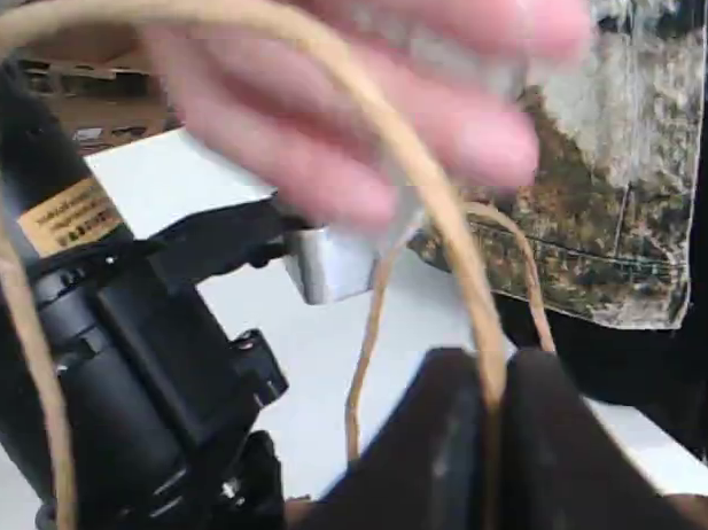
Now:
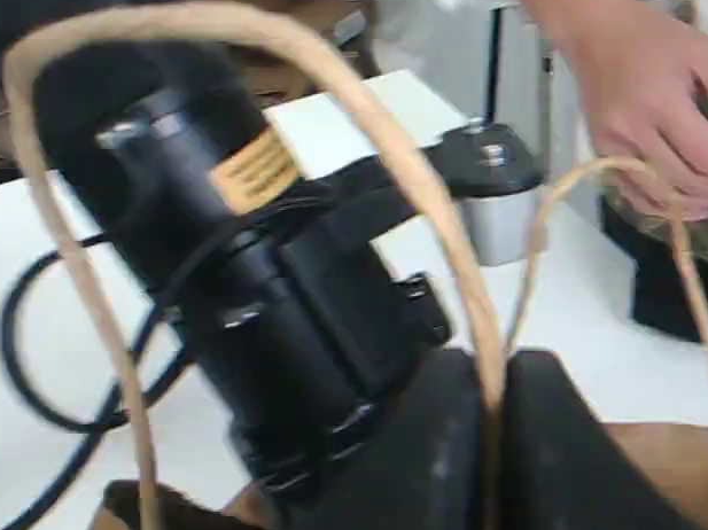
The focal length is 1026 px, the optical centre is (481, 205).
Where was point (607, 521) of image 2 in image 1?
on the gripper
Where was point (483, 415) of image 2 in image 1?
on the gripper
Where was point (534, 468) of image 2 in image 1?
on the gripper
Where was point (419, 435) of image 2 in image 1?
on the gripper
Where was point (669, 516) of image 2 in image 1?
on the gripper
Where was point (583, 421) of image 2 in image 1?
on the gripper
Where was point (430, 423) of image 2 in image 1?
on the gripper
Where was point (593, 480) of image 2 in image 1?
on the gripper
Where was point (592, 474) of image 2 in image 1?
on the gripper
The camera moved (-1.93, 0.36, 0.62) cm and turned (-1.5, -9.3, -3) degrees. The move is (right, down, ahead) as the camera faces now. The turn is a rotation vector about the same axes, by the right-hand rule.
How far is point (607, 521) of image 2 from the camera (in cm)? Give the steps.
Match in image 1: it moves with the camera, so can't triangulate
Estimated depth ≈ 7.9 cm
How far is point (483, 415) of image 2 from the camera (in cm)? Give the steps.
Match in image 1: it moves with the camera, so can't triangulate
Estimated depth ≈ 10.3 cm
